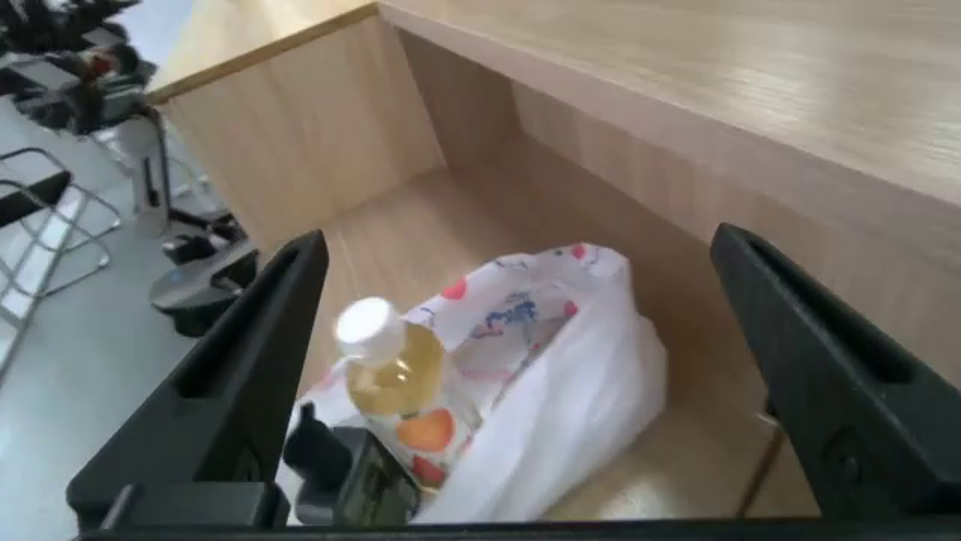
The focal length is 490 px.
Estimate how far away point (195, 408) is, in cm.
7.4
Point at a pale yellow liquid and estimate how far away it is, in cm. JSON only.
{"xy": [392, 385], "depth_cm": 30.4}
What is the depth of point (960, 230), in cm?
13.0
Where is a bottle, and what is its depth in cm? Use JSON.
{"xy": [425, 421], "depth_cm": 32.4}
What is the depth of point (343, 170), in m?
0.744
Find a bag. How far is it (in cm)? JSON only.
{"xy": [559, 355], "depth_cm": 33.9}
